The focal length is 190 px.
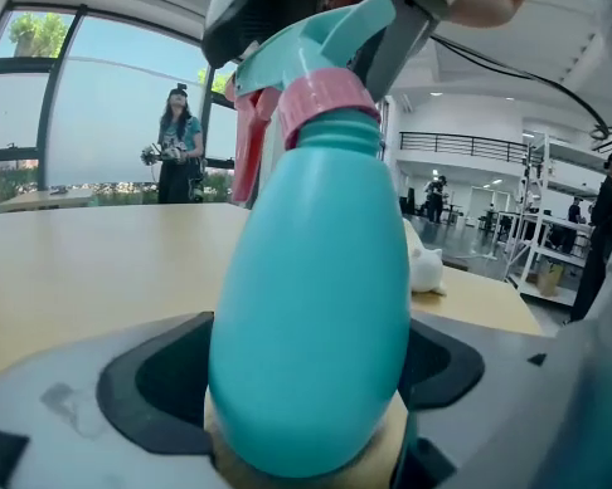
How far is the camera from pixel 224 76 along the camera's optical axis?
1.785 metres

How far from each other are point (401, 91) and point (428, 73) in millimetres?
520

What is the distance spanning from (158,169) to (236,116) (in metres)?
1.241

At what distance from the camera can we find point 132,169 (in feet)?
4.956

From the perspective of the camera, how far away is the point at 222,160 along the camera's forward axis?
87.84 inches

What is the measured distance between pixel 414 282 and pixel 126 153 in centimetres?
254.5

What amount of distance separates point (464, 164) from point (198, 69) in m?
8.984

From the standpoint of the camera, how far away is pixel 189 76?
1.508m

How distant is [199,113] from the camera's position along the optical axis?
70.25 inches

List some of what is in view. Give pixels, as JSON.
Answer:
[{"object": "teal spray bottle", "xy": [316, 263]}, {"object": "pink collar", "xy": [328, 103]}]

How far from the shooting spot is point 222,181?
2.391 metres

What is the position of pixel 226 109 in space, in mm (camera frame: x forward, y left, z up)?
(1988, 1045, 1741)

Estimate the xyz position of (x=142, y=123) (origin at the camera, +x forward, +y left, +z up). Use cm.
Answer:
(139.6, 176.6, 125.6)

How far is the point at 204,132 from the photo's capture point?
6.233 ft

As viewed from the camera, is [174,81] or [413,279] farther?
[174,81]

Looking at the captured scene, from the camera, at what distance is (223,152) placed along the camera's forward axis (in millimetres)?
2210
